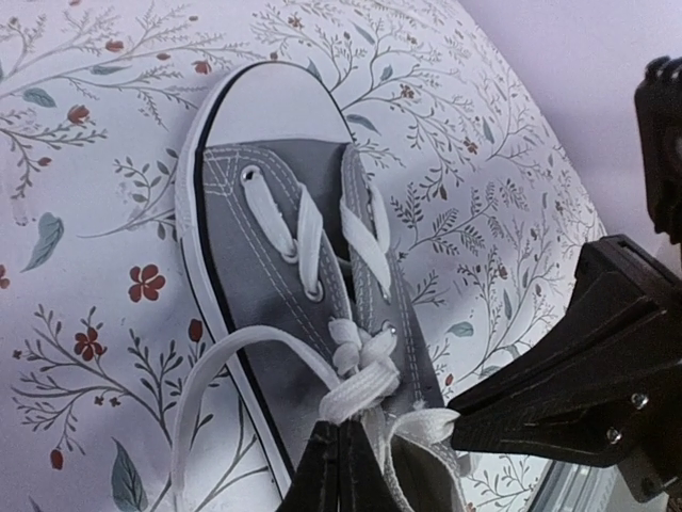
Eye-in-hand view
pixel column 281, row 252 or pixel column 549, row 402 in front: pixel column 549, row 402
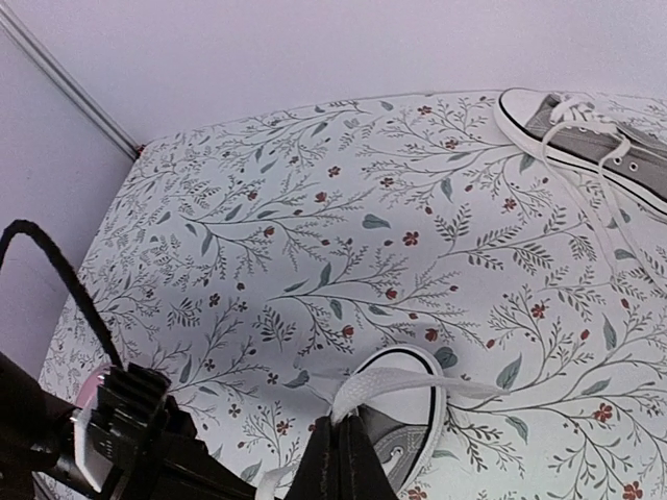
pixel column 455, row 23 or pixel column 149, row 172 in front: pixel column 455, row 23
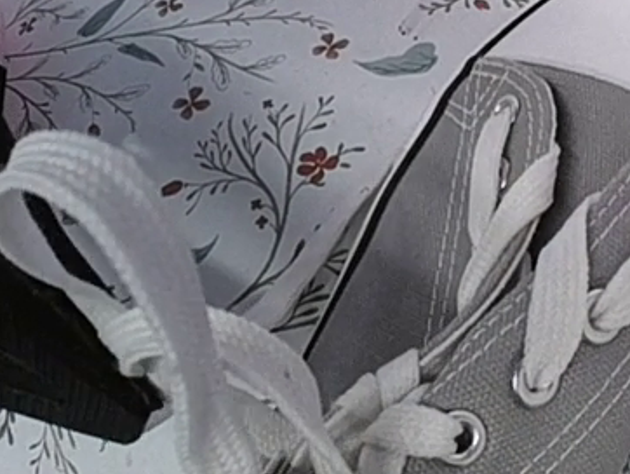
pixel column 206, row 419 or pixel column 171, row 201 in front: pixel column 206, row 419
